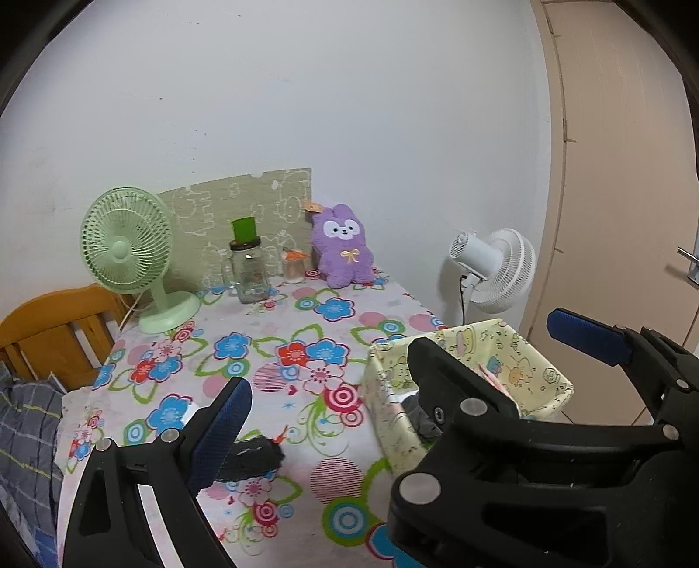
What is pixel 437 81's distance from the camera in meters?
0.584

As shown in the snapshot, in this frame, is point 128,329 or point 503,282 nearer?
point 128,329

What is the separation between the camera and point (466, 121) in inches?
26.63

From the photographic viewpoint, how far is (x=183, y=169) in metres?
0.499

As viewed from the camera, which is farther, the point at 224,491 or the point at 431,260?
the point at 431,260

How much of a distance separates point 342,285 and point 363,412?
0.357 m

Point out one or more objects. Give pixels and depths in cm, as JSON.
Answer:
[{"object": "dark cloth", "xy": [251, 455], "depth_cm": 23.3}]

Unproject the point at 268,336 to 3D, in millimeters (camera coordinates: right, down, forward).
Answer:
(-151, 56, 470)

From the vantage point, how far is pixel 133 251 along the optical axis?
356mm

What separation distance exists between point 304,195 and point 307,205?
0.031m

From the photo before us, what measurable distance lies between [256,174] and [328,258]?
0.284 metres

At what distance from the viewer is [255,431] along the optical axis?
0.295m

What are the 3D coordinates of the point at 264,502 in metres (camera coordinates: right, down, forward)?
(-0.091, 0.204, 0.213)

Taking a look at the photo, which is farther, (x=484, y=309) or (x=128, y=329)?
(x=484, y=309)

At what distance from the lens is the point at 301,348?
44.4cm

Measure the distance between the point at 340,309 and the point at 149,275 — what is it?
0.397 metres

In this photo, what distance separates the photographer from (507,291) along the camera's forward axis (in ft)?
2.223

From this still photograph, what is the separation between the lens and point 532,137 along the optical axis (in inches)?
30.32
